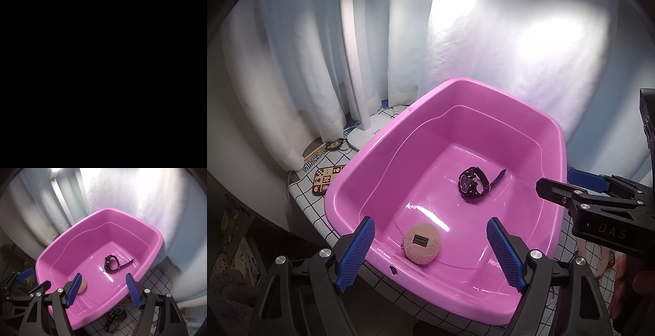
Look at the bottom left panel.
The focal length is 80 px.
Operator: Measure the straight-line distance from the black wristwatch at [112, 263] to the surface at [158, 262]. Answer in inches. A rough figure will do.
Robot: 8 inches
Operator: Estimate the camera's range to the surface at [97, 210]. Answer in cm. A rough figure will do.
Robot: 27 centimeters
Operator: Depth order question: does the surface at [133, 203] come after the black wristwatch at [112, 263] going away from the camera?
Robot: no
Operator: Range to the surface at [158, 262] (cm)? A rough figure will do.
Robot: 24 centimeters
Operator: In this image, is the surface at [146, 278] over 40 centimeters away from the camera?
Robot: no
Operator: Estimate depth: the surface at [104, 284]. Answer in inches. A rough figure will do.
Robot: 12 inches
